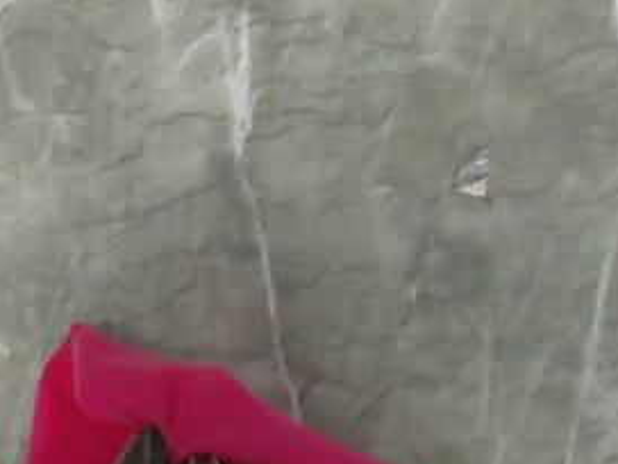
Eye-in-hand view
Camera-wise, the spot at pixel (39, 112) or the spot at pixel (605, 21), which is closer?
spot at pixel (39, 112)
How far away from the viewer does the spot at pixel (164, 217) sit? Use inches. Just the number.
7.8
Along the viewing direction, how far away is the spot at pixel (126, 264)? Use inches. Just the number.
7.7
The spot at pixel (148, 353) — depth? Use inches. Just the number.
7.6
What's the depth of the spot at pixel (523, 394) in this frame? Use inches. Just the number.
8.6
Measure the spot at pixel (164, 217) to the spot at pixel (148, 353), straight line. Use inches. Just the number.
1.2
More than 18 inches between the camera and the spot at pixel (262, 208)? (yes/no)
no
